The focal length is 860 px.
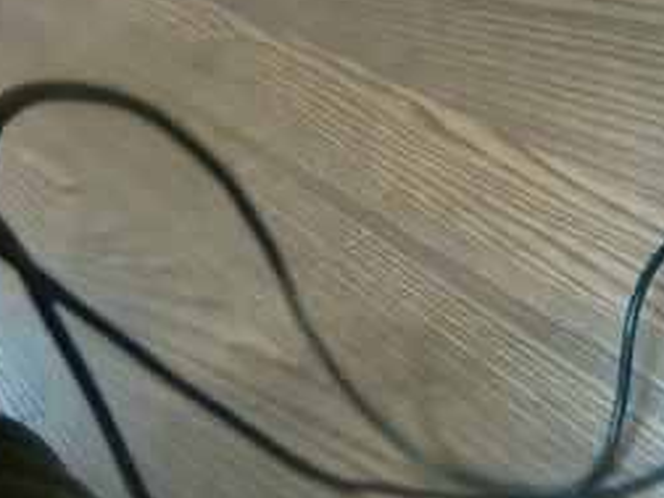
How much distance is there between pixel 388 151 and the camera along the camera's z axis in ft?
1.616

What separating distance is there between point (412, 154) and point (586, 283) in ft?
0.431

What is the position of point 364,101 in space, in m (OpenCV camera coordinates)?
(0.021, -0.090, 0.515)

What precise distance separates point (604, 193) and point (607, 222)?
15 millimetres

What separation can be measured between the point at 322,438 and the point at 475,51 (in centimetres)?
23.1

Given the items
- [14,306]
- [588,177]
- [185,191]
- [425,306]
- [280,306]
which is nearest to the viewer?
[588,177]

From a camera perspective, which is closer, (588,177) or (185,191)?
(588,177)

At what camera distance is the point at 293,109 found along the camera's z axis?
1.789 ft

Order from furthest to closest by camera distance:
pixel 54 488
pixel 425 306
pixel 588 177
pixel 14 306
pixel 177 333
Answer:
pixel 14 306 > pixel 177 333 > pixel 425 306 > pixel 588 177 > pixel 54 488

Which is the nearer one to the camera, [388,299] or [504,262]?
[504,262]

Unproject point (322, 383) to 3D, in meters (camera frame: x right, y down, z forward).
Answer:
(-0.003, 0.071, 0.466)

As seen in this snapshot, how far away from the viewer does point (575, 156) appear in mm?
426

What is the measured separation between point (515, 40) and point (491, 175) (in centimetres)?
8.3

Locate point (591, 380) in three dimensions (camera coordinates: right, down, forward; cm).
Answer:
(11.9, 6.0, 38.6)

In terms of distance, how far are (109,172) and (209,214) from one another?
4.36 inches

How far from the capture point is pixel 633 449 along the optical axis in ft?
1.203

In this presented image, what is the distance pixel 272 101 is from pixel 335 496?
0.827ft

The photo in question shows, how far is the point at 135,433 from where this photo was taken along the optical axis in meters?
0.528

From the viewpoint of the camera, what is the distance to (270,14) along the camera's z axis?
589 mm

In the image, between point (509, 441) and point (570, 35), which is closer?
point (509, 441)

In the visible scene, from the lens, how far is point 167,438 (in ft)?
1.684

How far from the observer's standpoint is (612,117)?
42.1 centimetres

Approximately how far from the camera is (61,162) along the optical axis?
2.164ft
